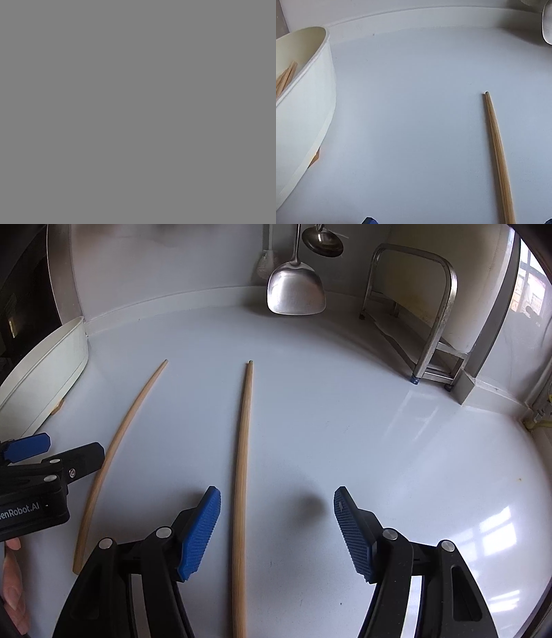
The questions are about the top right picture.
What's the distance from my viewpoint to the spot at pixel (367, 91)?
Estimated at 24.6 centimeters.
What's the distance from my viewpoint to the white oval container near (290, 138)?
Estimated at 13.8 centimeters.
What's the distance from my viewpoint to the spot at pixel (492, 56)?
Estimated at 27.5 centimeters.
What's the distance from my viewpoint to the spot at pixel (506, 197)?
Estimated at 12.5 centimeters.
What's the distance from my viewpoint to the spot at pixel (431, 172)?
Estimated at 15.5 centimeters.
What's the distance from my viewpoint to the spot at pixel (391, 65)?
Estimated at 28.4 centimeters.
